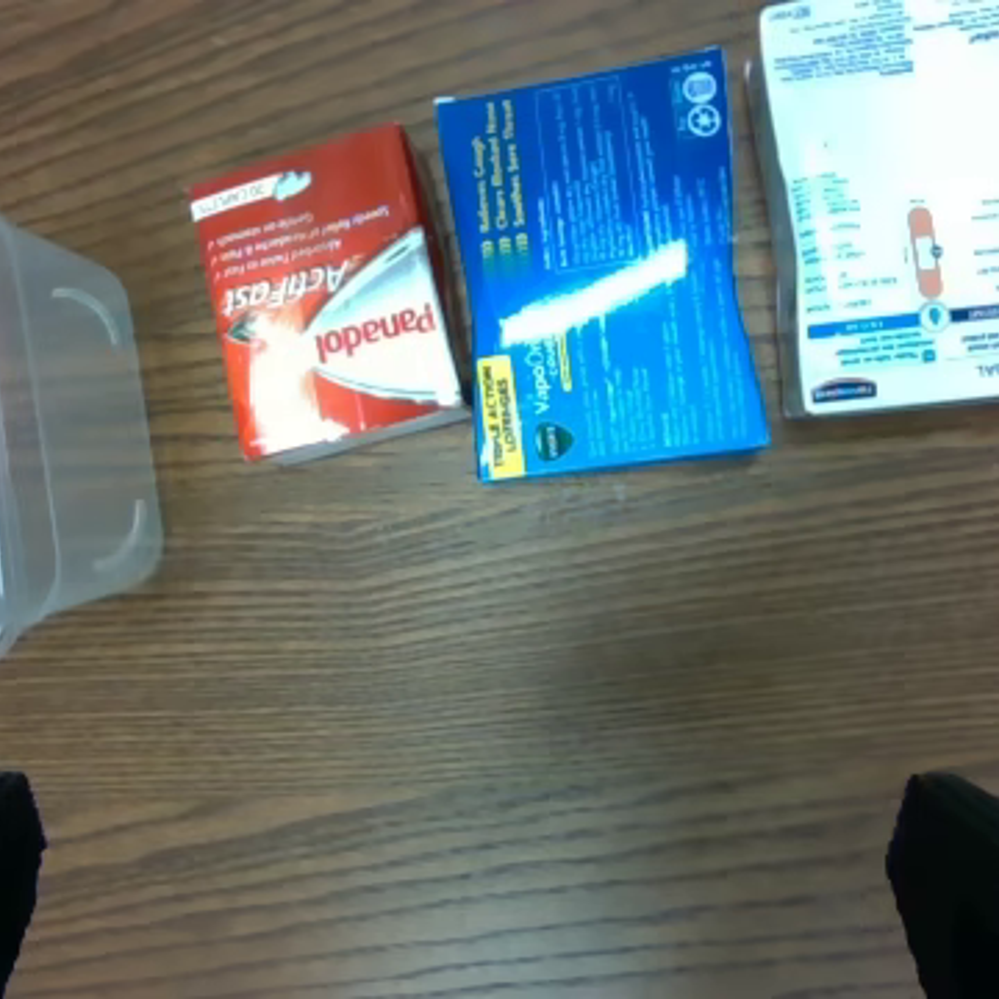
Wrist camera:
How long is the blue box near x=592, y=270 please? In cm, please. 11.1cm
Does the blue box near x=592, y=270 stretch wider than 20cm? No
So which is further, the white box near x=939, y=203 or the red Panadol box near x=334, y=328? The red Panadol box
